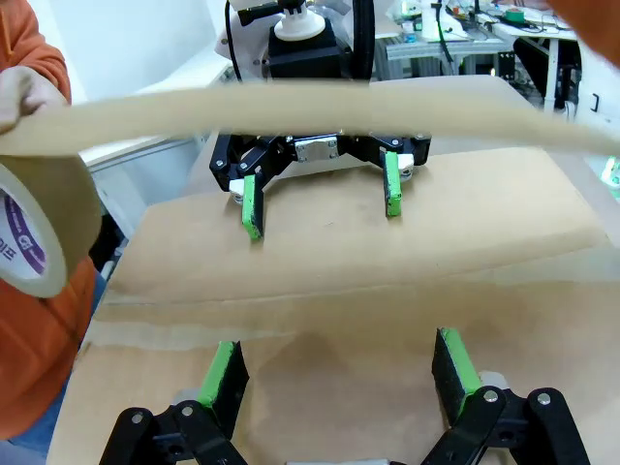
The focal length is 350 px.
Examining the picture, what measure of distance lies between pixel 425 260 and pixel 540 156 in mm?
150

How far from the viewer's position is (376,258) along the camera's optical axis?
0.204 m

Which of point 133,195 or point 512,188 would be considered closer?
point 512,188

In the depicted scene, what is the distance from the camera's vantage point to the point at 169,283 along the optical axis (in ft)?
0.727

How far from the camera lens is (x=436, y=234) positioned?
0.206 m

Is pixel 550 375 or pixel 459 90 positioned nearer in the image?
pixel 550 375

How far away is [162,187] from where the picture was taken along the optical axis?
1.758 meters

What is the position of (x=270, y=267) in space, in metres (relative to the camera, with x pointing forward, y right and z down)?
(0.215, -0.024, 0.019)

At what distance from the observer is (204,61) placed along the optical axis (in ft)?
5.601

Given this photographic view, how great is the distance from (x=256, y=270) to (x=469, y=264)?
12.6 cm

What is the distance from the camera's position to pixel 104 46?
1394 millimetres

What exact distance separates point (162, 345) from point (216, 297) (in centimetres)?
4.5

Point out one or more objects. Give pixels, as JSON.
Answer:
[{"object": "tape roll", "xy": [29, 223]}]

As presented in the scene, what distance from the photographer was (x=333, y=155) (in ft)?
0.818

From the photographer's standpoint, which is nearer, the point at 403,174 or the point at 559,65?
the point at 403,174

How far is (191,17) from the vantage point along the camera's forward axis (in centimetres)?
218.7

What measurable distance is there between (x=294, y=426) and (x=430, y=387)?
0.060 meters

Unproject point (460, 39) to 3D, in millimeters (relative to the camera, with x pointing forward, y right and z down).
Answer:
(1252, 650, -856)
